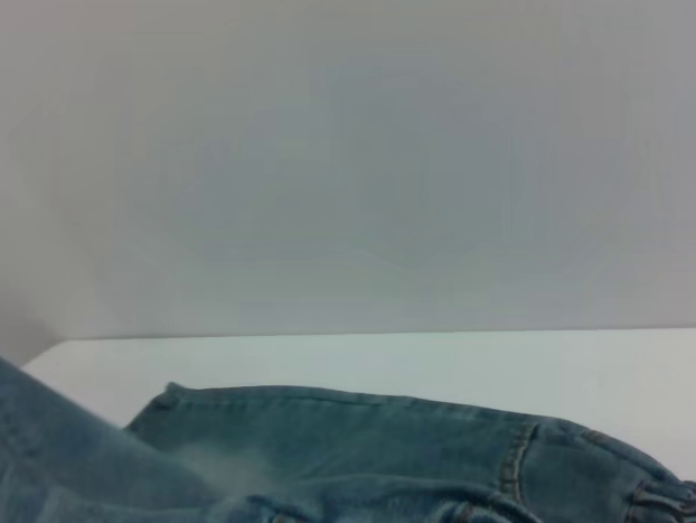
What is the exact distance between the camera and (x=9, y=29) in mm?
516

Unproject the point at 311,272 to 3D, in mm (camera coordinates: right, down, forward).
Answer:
(-30, 9, 549)

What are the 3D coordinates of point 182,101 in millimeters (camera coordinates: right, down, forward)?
(-119, -115, 493)

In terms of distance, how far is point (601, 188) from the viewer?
400 mm

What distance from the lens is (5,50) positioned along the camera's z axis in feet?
1.73

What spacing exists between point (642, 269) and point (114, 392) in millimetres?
457

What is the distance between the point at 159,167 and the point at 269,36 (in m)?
0.16

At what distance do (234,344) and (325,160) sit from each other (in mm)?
224

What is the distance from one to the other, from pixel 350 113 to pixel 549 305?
18.7cm

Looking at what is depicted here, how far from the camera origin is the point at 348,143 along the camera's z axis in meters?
0.46

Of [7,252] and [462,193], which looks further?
[7,252]

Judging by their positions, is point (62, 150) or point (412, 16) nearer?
point (412, 16)

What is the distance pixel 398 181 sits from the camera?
1.494ft

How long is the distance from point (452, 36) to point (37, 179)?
402 mm

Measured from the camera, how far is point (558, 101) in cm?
38.3

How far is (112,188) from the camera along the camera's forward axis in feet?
1.88

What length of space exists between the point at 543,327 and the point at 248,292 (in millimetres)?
250

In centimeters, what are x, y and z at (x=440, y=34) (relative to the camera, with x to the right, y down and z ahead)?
(5.3, -13.0, 39.0)

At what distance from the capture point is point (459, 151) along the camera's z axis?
42.4 cm

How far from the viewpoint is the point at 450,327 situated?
0.52m
